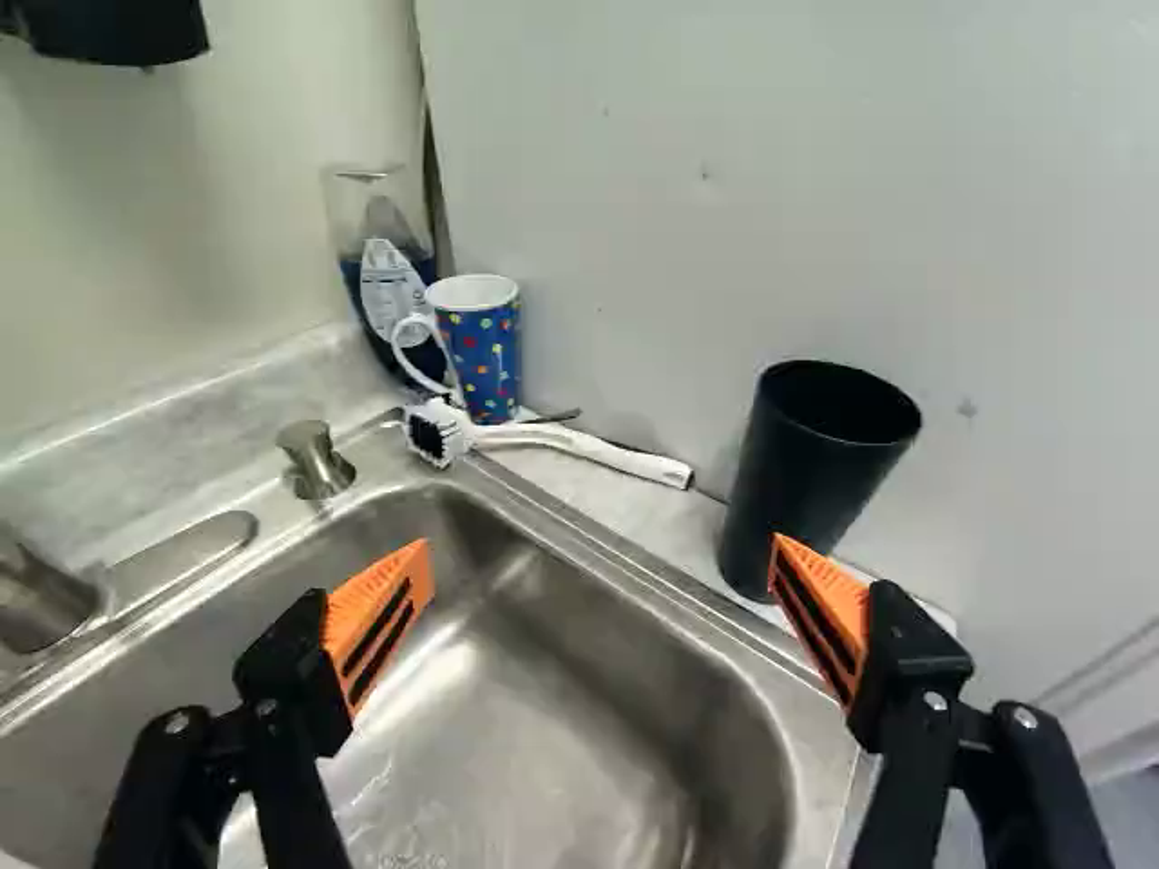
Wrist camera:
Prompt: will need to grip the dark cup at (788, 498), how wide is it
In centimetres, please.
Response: Roughly 8.1 cm.

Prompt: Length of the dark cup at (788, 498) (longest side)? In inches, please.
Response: Roughly 6.8 in.

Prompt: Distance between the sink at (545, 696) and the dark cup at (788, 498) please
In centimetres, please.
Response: Roughly 34.8 cm.

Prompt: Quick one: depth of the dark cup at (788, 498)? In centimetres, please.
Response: Roughly 25.3 cm.

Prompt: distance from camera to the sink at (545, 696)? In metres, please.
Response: Roughly 0.456 m.

